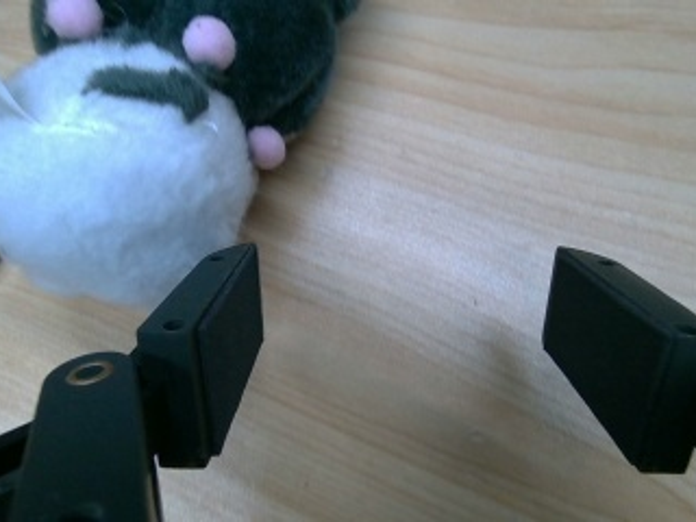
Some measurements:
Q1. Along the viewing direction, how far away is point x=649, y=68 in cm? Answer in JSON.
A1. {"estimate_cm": 14.1}

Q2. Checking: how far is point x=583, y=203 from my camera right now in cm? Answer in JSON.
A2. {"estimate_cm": 12.6}

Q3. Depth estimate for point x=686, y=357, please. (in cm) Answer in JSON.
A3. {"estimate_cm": 6.4}

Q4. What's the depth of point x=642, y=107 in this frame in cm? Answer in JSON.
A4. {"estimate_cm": 13.6}

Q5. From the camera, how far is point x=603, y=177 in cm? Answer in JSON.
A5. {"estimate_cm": 12.9}

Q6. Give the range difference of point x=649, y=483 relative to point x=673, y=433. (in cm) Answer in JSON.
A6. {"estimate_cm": 3.5}

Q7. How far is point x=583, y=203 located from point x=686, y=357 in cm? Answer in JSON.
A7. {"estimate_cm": 7.1}

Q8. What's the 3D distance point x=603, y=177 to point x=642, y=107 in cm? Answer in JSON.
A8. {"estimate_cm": 2.9}

